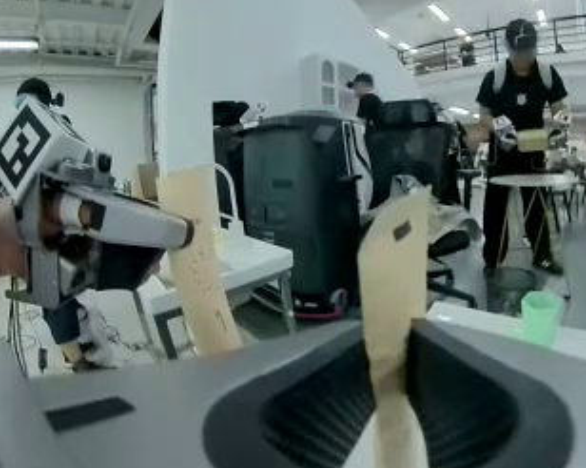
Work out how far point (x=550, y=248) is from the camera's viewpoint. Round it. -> 1.40 metres
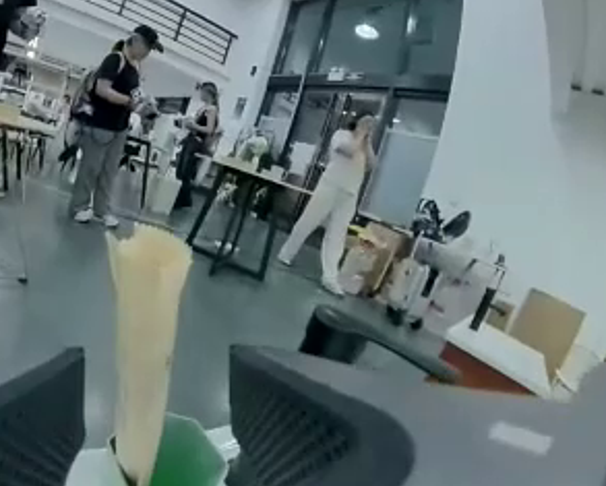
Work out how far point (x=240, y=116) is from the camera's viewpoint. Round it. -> 5.44 metres
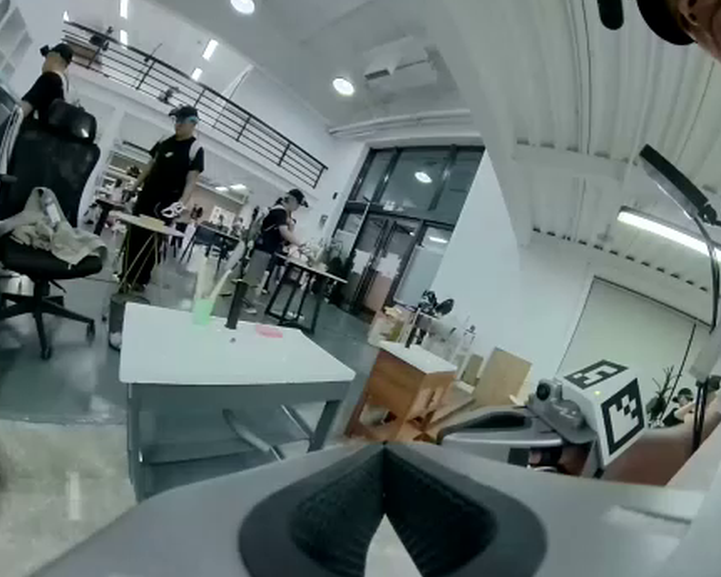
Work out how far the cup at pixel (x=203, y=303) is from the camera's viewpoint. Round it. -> 0.76 metres
